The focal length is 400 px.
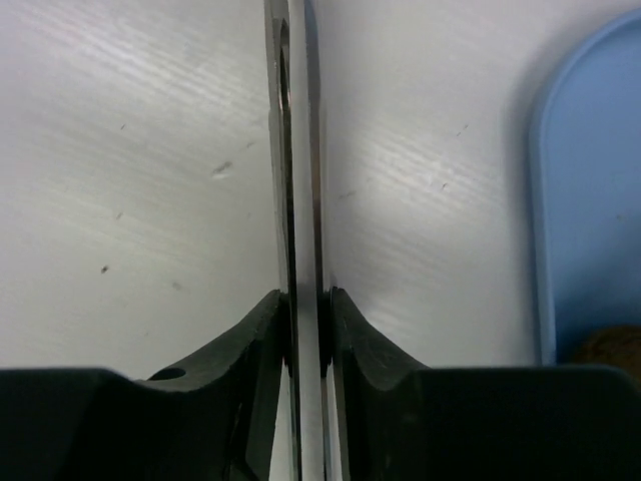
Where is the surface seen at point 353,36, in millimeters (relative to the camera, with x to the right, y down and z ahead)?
(10, -67, 128)

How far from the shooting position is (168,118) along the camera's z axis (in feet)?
0.447

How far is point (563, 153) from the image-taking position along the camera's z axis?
5.39 inches

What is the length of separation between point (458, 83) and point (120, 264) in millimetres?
140

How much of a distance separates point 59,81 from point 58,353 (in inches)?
4.28

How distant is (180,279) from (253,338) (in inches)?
2.78

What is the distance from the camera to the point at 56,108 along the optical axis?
13.6 cm

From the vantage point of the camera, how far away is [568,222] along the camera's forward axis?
0.145m

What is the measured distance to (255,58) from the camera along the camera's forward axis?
0.130m

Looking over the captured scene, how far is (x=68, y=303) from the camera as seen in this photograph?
15.8cm

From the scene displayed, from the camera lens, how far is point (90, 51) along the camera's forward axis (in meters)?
0.130

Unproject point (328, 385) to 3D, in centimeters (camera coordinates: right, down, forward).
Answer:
(0.2, 5.8, 16.2)

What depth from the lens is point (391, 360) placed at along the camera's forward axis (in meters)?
0.081

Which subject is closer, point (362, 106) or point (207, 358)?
point (207, 358)

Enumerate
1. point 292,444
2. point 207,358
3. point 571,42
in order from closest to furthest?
1. point 207,358
2. point 571,42
3. point 292,444

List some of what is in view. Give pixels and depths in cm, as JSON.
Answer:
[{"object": "bread", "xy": [613, 348], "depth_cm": 14.6}]

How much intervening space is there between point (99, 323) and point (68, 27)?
0.109 m

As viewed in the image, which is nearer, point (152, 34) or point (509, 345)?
point (152, 34)
